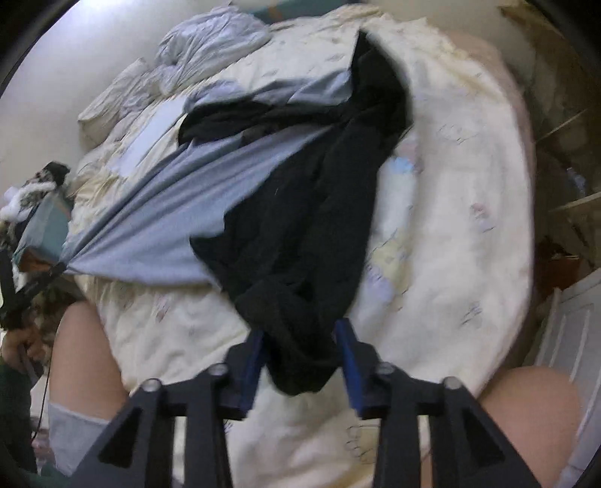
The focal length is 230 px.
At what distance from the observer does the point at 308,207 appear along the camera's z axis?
0.719 feet

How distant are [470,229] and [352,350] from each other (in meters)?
0.17

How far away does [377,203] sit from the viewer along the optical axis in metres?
0.21

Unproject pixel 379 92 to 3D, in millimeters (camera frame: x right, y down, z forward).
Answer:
(104, -226, 232)

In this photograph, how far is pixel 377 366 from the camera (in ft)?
0.26

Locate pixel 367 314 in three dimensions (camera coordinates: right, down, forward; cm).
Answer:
(5.2, 4.1, 17.2)

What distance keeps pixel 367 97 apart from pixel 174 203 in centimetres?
29.8

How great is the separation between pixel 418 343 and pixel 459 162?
0.20 m

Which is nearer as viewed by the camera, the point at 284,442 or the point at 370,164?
the point at 284,442

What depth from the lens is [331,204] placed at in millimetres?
211

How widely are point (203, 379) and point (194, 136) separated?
378 millimetres

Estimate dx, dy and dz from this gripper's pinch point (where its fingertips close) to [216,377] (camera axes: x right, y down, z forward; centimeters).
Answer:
(-3.2, 0.5, -5.7)

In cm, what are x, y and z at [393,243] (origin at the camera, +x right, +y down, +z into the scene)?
(7.9, -1.7, 18.9)

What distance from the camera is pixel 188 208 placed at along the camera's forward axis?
268 millimetres

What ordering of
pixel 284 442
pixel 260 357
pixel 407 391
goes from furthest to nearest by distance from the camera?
pixel 284 442
pixel 260 357
pixel 407 391

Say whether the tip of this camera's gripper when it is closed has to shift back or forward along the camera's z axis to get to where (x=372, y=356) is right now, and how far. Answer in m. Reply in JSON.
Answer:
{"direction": "back", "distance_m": 0.043}

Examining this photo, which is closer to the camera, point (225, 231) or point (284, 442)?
point (284, 442)

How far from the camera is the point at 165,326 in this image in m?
0.23

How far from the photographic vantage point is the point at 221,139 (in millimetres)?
299

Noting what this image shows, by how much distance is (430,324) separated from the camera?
154 millimetres

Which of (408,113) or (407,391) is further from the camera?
(408,113)

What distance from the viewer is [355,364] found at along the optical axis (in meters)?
0.08

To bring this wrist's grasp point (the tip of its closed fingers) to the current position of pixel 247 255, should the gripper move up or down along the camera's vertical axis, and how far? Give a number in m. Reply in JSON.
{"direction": "up", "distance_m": 0.043}

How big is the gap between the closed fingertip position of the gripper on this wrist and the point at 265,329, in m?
0.02

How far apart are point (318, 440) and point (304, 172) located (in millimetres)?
255

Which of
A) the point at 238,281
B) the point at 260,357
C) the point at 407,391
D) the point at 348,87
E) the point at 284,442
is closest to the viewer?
the point at 407,391
